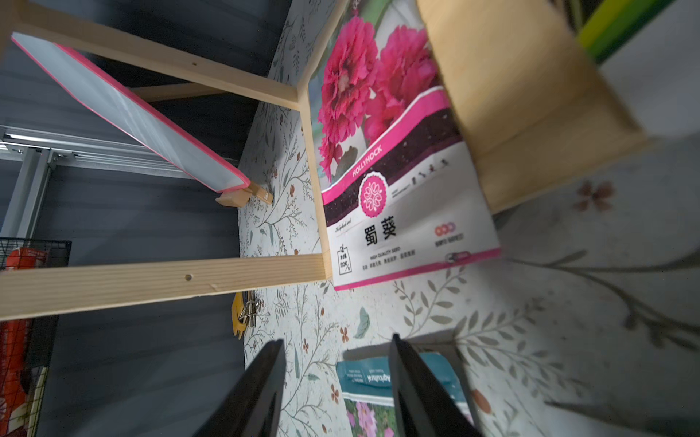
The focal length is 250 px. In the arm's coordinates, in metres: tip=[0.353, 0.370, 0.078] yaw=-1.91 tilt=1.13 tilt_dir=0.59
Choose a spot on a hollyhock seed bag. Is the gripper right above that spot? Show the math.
Hollyhock seed bag: pixel (397, 181)
Spot straight below the gripper: (448, 326)
Gap right in the picture ≈ -0.008 m
Gap up in the picture ≈ 0.070 m
Picture right, in the arm's axes = (cos(yaw), sin(yaw)) = (cos(-1.91), sin(-1.91)) = (-0.333, -0.943)
Picture up, in the arm's axes = (-sin(yaw), cos(yaw)) = (0.943, -0.333)
Move = gap right × picture right + gap up × picture up = -0.008 × (-0.333, -0.943) + 0.070 × (0.943, -0.333) = (0.069, -0.016) m
Goal = tip + move = (0.353, 0.370) + (0.069, -0.016) = (0.422, 0.354) m
Length of the move = √(0.069² + (-0.016)²) = 0.071 m
Lined up (within 0.02 m)? 0.071 ≥ 0.02, so no
